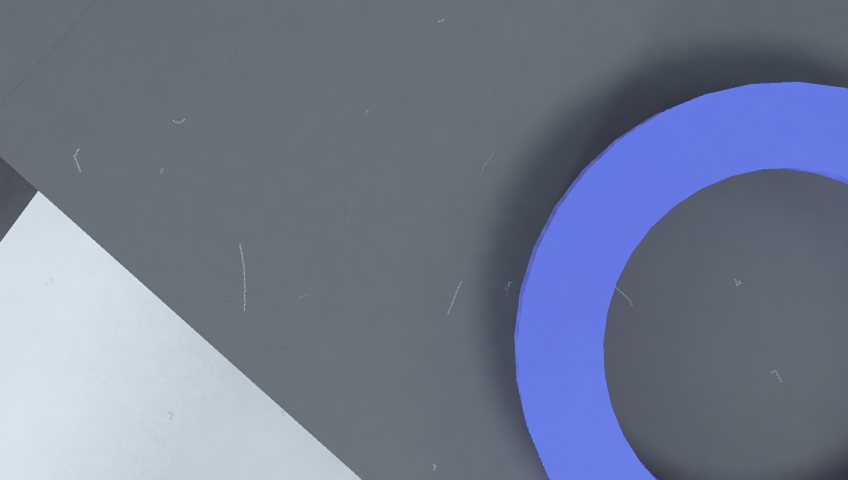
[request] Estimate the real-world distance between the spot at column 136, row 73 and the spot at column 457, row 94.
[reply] 6.9cm
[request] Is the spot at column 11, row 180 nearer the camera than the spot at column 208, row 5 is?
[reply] no
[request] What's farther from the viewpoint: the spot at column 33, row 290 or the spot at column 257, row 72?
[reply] the spot at column 33, row 290
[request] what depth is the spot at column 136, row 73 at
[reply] 70.0cm
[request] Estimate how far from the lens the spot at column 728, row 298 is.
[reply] 70.1cm
